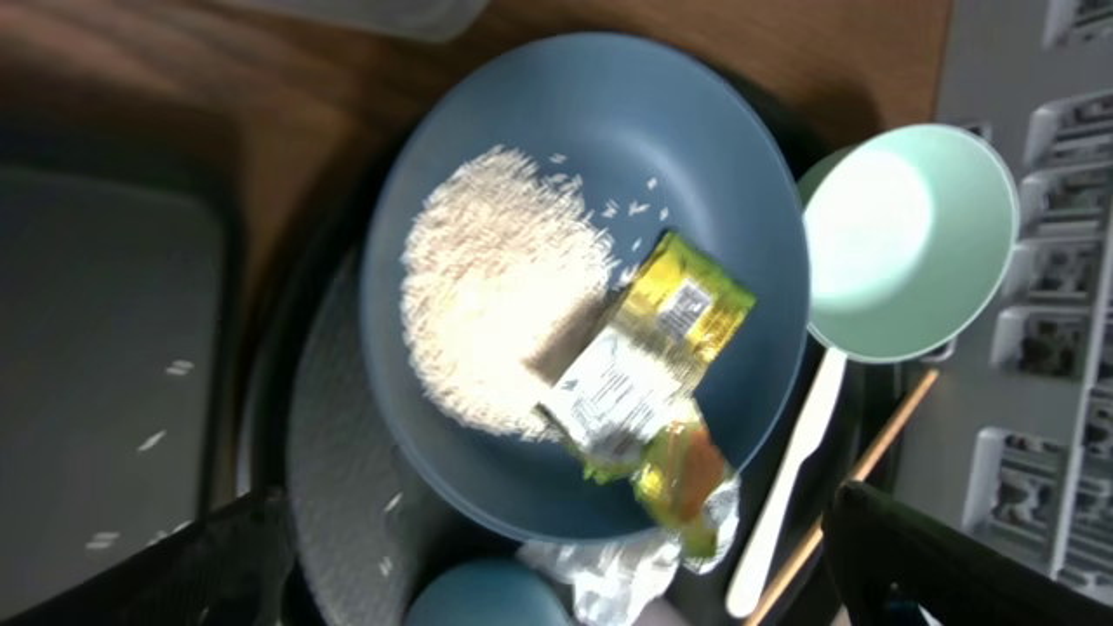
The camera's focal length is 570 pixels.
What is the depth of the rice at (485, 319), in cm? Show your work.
True span ≈ 11.0 cm
Opposite edges: (449, 414), (541, 179)
Span in pixels = √((541 - 449)² + (414 - 179)²) = 252 px
Depth = focal length · true span / span in pixels = 570 · 11.0 / 252 = 24.9 cm
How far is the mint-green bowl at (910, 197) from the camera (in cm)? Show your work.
True span ≈ 11.8 cm
Opposite edges: (903, 127), (920, 353)
Span in pixels = √((920 - 903)² + (353 - 127)²) = 227 px
Depth = focal length · true span / span in pixels = 570 · 11.8 / 227 = 29.6 cm
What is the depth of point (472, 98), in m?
0.213
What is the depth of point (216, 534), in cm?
7.5
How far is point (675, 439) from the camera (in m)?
0.258
